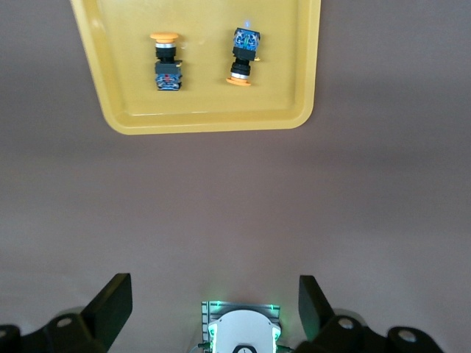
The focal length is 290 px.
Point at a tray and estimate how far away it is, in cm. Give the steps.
Position in the image: (205, 121)
Opposite edges: (90, 67), (316, 67)
Span in pixels = 316 - 90 = 226 px
Physical span ≈ 33.5 cm
Depth = focal length · physical span / span in pixels = 290 · 33.5 / 226 = 43.0 cm
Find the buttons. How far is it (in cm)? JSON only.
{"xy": [167, 63], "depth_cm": 41.3}
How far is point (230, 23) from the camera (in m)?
0.409
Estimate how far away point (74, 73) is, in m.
0.450
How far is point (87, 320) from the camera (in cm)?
11.2
